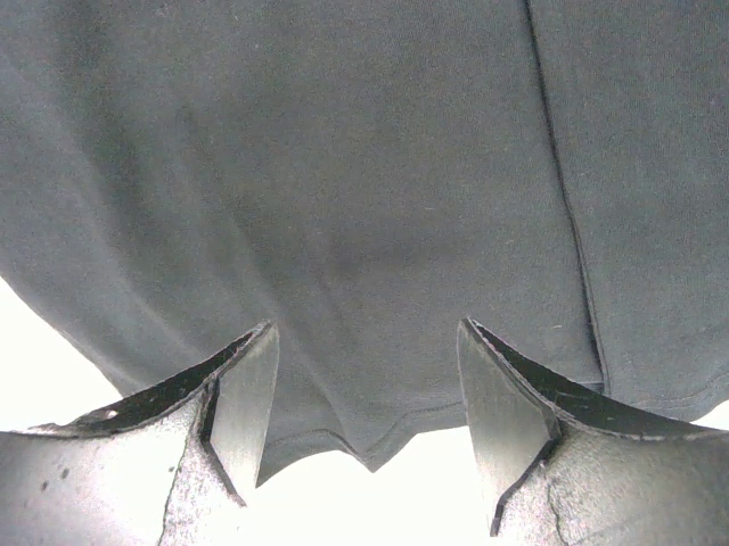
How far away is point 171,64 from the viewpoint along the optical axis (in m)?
0.154

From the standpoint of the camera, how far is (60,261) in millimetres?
205

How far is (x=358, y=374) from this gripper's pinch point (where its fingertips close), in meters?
0.101

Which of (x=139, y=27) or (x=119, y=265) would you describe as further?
(x=119, y=265)

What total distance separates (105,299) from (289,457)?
0.152 meters

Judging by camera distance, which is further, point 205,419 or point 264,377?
point 264,377

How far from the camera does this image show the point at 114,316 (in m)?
0.224

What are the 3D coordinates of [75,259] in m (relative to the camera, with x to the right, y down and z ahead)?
(-0.136, -0.007, 0.204)

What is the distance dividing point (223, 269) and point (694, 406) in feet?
0.816

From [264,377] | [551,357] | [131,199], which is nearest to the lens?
[264,377]

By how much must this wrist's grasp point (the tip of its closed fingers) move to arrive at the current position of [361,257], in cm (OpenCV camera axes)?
(-0.2, -2.6, 5.0)

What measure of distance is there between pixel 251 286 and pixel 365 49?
11.5cm

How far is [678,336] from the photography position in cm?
21.4

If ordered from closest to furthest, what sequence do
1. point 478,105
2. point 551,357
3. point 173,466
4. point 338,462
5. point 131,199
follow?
point 173,466 < point 478,105 < point 131,199 < point 551,357 < point 338,462

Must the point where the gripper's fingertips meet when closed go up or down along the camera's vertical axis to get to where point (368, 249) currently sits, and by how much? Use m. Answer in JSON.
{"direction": "up", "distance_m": 0.030}

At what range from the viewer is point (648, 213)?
7.12 inches

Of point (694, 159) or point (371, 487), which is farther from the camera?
point (371, 487)

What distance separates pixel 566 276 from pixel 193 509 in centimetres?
17.7

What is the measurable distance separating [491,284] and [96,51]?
17.9 cm

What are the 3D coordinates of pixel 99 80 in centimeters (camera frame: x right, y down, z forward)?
(-9.7, -7.0, 15.7)

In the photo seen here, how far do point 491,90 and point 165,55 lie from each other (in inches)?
4.47

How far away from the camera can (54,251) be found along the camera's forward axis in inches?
7.95

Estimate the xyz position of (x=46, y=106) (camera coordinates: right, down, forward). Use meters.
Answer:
(-0.120, -0.063, 0.163)

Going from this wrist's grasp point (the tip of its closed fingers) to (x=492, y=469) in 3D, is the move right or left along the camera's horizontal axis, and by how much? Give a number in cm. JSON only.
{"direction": "right", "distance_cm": 3.1}

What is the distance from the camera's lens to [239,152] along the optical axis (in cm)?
17.2

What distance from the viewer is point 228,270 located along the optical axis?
205mm

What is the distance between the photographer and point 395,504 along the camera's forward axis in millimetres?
321
